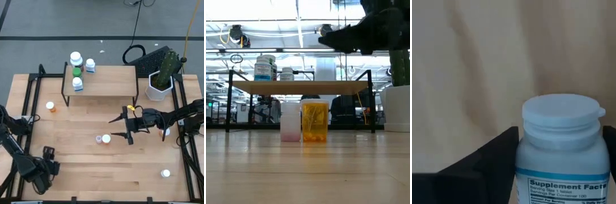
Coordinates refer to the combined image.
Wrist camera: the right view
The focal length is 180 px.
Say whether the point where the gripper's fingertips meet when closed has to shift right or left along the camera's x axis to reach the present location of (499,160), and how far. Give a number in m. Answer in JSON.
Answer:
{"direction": "left", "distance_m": 0.034}

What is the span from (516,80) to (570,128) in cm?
5.5

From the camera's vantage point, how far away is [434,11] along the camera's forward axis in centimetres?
13.0

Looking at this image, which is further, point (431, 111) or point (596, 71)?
point (431, 111)

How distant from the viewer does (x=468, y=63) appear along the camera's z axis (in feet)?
0.42

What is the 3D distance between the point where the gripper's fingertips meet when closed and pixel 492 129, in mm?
51

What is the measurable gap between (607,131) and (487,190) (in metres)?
0.07

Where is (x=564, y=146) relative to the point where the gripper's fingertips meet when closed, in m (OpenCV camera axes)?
(-0.007, -0.001, -0.029)

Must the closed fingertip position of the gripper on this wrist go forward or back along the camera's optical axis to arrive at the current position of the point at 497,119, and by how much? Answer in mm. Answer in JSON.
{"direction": "forward", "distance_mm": 24}

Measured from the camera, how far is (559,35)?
0.10 m

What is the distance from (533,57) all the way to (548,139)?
0.179 ft

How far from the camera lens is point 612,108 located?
100 millimetres

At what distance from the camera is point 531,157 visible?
0.08 meters

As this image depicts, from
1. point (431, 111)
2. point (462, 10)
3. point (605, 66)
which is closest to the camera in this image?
point (605, 66)

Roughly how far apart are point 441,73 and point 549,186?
0.11 m

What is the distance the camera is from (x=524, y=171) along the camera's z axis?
8.4 centimetres

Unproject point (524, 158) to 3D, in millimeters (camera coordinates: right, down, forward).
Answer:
(5, 26, 84)

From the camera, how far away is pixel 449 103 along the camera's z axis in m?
0.14

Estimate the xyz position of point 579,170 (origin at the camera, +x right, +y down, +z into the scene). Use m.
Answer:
(0.028, 0.029, 0.074)

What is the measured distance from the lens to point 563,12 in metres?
0.10

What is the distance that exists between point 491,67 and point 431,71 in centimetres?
4.8

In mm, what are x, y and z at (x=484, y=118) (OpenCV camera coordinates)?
(-20, 12, 134)

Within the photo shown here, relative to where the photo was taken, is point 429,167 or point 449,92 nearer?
point 449,92

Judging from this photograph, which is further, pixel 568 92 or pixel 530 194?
pixel 568 92

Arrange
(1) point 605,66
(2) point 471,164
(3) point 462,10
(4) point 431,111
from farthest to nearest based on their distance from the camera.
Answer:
(4) point 431,111, (3) point 462,10, (1) point 605,66, (2) point 471,164

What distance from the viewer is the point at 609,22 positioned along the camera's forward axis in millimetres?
91
